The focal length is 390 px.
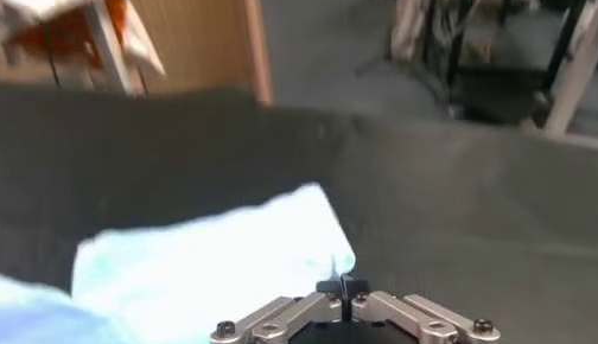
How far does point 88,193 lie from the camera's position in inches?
13.94

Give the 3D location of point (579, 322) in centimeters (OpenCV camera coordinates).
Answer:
(16.6, 8.8, 21.4)

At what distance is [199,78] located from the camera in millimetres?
1788

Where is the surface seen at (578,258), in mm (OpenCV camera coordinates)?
(191, 59, 251)

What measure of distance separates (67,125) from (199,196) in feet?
0.770

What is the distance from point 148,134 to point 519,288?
14.83 inches

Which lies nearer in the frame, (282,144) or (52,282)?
(52,282)

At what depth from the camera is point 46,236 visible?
314 mm

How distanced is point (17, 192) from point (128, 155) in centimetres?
9.8

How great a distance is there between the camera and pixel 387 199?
1.034 ft

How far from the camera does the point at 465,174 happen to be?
33.3 centimetres

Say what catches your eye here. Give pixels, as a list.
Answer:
- raised sleeve [215,265]

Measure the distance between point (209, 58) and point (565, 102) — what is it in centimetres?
140.7

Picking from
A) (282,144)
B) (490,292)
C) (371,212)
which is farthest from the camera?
(282,144)

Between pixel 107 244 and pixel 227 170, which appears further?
pixel 227 170

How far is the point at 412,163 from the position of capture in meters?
0.354

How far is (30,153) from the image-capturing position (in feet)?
1.377

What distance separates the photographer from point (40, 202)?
0.350 metres
